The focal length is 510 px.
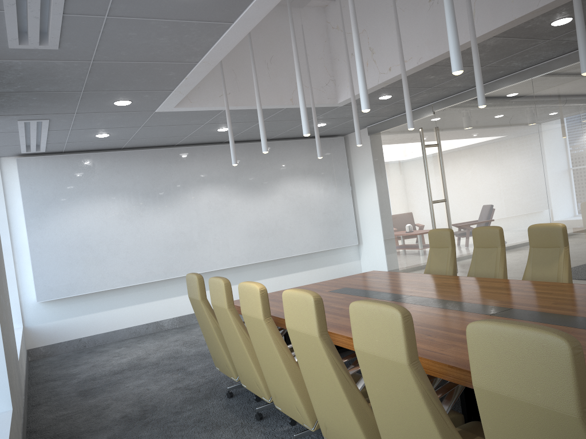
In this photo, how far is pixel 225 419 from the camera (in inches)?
193

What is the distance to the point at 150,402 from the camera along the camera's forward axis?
18.7ft

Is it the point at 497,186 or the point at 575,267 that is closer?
the point at 575,267

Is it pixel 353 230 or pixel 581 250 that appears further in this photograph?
pixel 353 230

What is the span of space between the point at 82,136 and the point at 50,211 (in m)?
1.69

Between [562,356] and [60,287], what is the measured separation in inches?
341

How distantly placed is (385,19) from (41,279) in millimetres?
6855

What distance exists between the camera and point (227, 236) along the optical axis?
10152mm

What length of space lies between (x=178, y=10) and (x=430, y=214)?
6.60 meters

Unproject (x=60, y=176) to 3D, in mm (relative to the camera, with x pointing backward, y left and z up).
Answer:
(-8813, 4030, 740)

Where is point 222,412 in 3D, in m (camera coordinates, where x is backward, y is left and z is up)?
(-5.08, 0.70, -1.94)

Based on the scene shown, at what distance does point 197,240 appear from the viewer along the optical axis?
987 centimetres

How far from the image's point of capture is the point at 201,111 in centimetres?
722

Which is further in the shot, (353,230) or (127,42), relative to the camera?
(353,230)

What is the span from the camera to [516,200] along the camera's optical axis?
7825 millimetres

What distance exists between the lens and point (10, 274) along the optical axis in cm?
854

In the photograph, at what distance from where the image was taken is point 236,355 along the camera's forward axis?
4.73 meters

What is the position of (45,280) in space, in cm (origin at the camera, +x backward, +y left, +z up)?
(-862, 420, -104)

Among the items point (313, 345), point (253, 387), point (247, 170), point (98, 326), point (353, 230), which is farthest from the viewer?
point (353, 230)

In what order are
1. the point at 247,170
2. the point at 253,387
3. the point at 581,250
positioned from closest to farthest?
the point at 253,387 < the point at 581,250 < the point at 247,170

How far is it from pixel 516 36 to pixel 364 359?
15.2 feet

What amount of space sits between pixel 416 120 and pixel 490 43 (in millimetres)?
3769

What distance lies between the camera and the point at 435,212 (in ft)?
30.9
